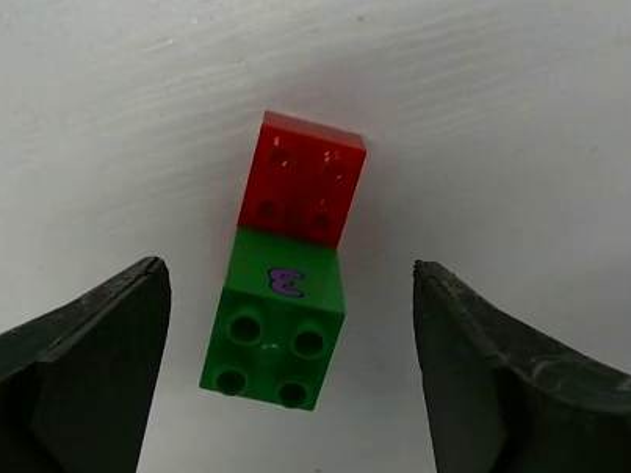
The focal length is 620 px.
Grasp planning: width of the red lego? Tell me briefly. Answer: The red lego measures 1.2 in across.
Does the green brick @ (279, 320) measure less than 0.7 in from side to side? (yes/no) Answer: no
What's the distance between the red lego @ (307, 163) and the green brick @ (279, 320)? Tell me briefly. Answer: Between the red lego @ (307, 163) and the green brick @ (279, 320), the distance is 1.9 in.
